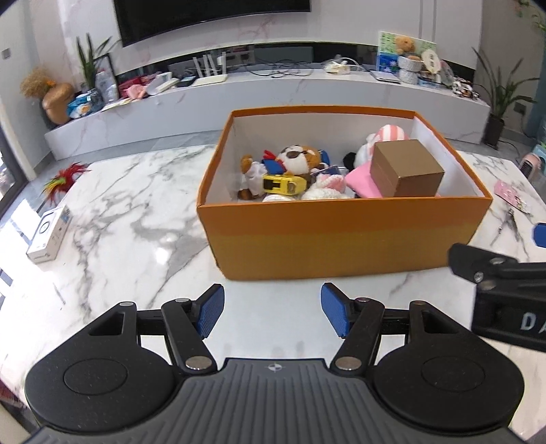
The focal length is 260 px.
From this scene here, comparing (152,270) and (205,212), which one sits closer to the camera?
(205,212)

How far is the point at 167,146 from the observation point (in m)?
1.40

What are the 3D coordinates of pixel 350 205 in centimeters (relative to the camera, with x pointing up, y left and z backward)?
(1.8, -6.2, -20.0)

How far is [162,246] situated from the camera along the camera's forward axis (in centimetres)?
33.1

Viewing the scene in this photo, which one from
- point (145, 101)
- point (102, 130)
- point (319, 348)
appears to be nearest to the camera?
point (319, 348)

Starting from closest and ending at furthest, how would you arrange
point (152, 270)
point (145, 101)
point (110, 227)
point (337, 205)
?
point (337, 205), point (152, 270), point (110, 227), point (145, 101)

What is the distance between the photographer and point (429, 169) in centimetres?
20.9

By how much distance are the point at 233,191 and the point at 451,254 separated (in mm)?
287

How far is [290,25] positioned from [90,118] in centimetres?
149.1

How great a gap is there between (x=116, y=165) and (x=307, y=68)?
1.30m

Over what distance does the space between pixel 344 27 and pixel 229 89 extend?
0.79 m

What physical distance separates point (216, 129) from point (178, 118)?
0.26 metres

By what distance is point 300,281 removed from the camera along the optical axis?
0.28 metres

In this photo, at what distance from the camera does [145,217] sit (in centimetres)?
37.7

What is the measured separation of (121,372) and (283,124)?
1.206ft

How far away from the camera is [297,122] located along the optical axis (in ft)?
1.17

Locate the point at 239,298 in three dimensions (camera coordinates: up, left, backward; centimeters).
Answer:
(-7.7, 3.9, -27.3)

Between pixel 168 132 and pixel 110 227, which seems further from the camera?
pixel 168 132

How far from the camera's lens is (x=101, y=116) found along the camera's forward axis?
136.2 centimetres

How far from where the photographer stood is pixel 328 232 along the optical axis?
22.2cm

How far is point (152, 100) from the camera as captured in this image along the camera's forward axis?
1.30 metres

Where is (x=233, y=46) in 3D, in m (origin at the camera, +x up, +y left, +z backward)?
(1.117, 0.250, -1.260)

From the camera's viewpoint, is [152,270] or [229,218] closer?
[229,218]
